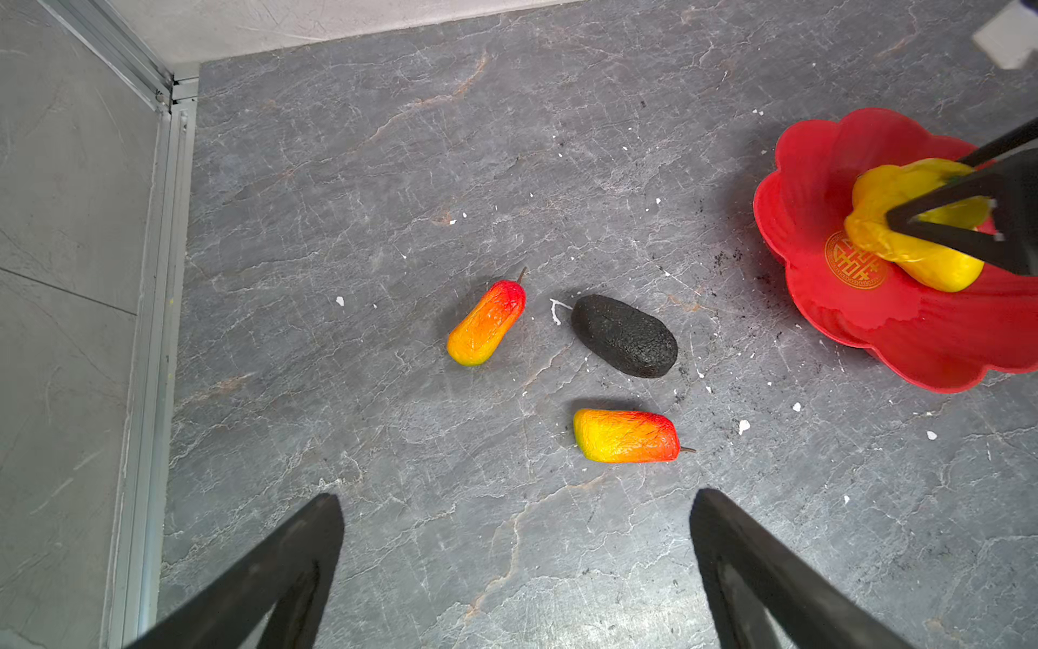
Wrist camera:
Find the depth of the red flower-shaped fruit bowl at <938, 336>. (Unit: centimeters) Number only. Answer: 31.5
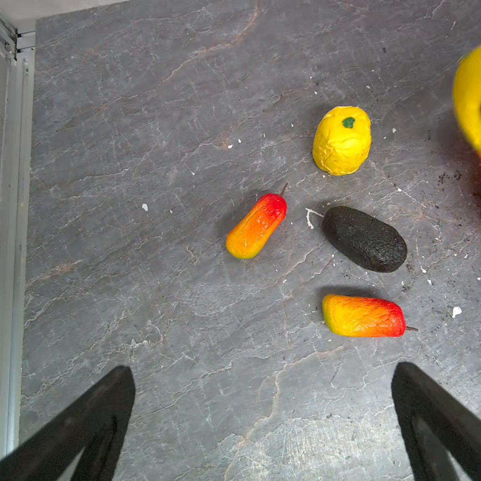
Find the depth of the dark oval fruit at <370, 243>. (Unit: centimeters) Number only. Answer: 27.2
